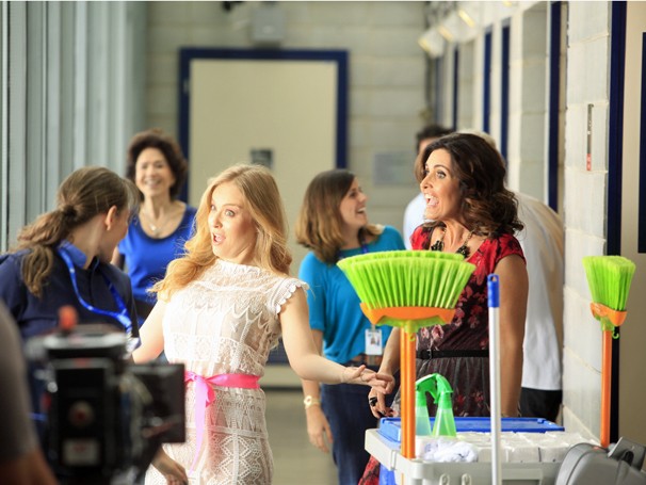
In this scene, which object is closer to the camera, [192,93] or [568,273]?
[568,273]

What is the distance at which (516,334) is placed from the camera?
5638 mm

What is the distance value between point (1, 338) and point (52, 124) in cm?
735

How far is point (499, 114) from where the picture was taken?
1256 centimetres

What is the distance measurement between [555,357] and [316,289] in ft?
3.54

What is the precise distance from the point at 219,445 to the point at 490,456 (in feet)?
3.21

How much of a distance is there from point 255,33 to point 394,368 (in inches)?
421

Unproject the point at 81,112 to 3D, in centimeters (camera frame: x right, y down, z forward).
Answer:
(-129, -69, 1134)

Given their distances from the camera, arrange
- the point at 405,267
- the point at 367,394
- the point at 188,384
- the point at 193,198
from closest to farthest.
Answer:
the point at 405,267, the point at 188,384, the point at 367,394, the point at 193,198

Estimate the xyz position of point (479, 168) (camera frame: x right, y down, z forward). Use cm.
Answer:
(43, -20, 583)

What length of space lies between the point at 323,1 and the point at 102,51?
445cm

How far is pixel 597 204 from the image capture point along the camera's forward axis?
7.14 meters

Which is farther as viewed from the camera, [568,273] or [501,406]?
[568,273]

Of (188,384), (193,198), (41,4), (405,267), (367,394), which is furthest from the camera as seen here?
(193,198)

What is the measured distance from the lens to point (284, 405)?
15.5 meters

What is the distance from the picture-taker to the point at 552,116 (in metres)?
10.0

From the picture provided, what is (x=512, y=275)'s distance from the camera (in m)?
5.60

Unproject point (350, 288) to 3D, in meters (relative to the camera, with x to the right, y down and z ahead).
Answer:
(0.10, 0.16, 7.65)

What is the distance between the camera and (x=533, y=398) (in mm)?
8276

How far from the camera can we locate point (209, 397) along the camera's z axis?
5306 mm

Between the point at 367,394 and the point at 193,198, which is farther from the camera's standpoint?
the point at 193,198

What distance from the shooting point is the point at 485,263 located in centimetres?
567

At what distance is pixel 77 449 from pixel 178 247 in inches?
239
